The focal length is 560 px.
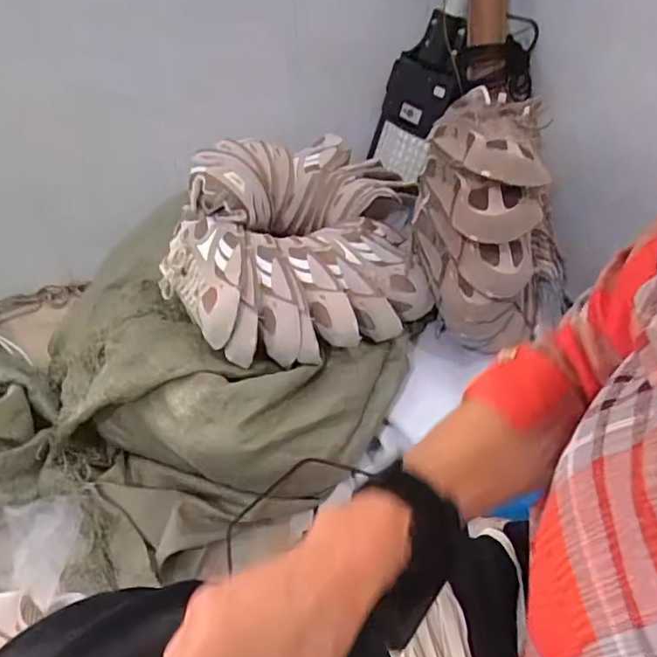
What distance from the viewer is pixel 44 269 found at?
1280mm

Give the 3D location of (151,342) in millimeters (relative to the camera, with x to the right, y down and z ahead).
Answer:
(-265, 22, 830)

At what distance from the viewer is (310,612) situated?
0.26m

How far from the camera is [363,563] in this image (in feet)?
0.89

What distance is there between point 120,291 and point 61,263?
402 millimetres

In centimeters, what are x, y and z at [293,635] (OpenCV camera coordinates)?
(-1.5, 13.5, 24.8)

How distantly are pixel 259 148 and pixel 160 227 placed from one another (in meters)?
0.44

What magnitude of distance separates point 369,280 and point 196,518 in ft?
1.45

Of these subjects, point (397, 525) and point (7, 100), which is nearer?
point (397, 525)

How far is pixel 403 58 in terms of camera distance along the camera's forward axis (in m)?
1.30

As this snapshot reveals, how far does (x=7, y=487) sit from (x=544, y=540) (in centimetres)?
81.1

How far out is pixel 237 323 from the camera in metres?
0.76

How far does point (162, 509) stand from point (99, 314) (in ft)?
1.20

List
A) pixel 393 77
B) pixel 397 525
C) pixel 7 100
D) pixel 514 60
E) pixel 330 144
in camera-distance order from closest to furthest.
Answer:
pixel 397 525 < pixel 7 100 < pixel 330 144 < pixel 514 60 < pixel 393 77

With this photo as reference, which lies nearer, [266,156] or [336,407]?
[336,407]

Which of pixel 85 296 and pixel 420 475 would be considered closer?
pixel 420 475

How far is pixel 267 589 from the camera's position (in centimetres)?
25.7

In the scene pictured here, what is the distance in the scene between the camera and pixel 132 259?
4.357ft

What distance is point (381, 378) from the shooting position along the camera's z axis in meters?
0.86

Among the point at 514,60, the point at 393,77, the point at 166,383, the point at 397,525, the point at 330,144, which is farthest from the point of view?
the point at 393,77

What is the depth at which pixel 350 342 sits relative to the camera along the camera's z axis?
2.677 ft

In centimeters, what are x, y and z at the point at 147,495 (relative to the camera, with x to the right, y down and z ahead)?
(-27.0, 24.9, 82.5)

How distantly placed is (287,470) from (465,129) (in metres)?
0.53
